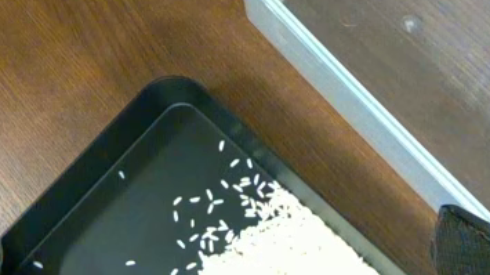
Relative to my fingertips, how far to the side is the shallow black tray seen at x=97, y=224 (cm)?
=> 7.9 to the left
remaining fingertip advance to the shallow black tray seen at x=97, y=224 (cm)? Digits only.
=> 14.5
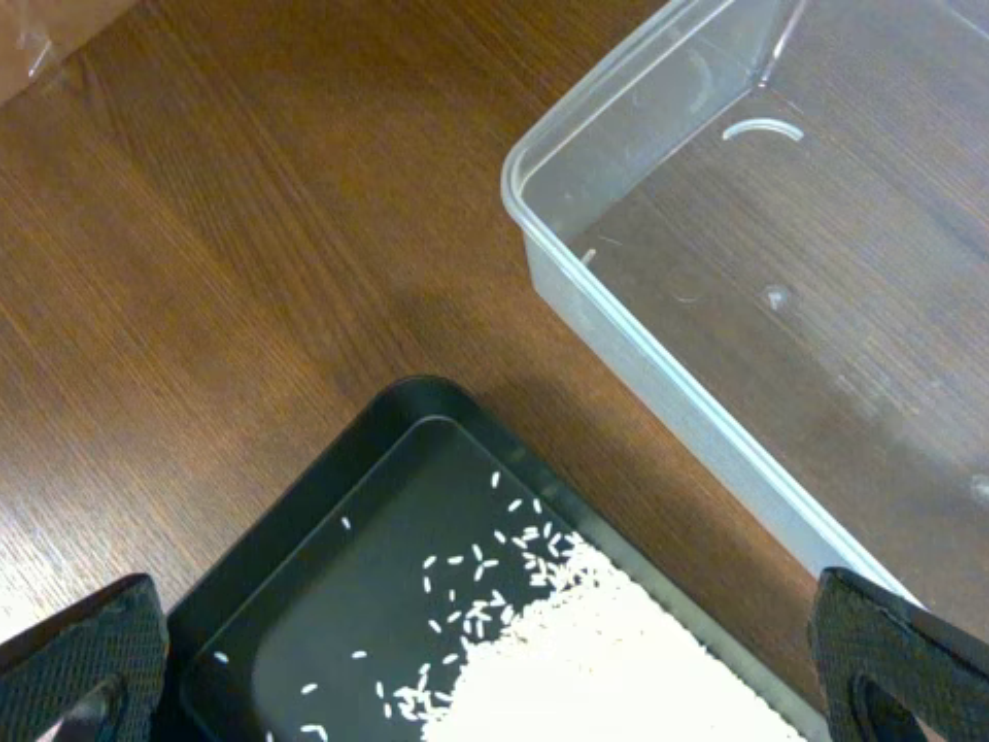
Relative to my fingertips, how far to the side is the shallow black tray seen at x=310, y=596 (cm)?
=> 7.9 to the left
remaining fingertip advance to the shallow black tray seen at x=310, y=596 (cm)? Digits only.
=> 14.5
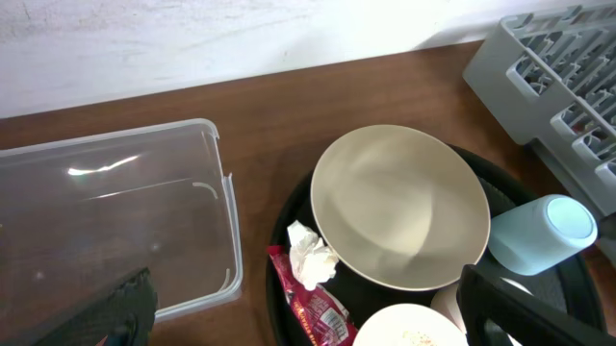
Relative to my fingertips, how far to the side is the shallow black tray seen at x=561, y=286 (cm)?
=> 29.6 to the right
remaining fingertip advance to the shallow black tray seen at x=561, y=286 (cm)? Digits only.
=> 19.7
